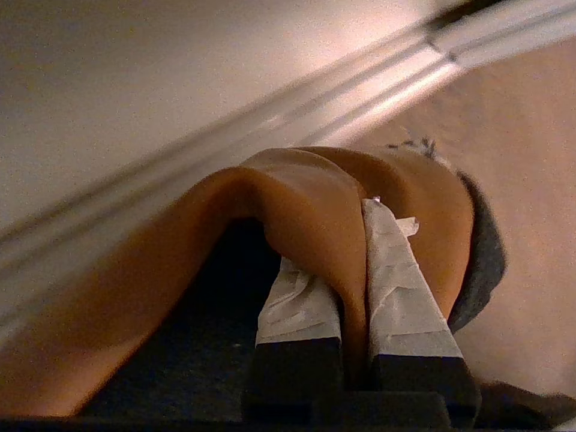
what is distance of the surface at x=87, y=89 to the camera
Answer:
~42.4 cm
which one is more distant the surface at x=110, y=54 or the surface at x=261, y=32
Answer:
the surface at x=261, y=32
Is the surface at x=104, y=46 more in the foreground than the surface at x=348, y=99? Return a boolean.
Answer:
true
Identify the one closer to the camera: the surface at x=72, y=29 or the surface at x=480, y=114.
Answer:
the surface at x=72, y=29
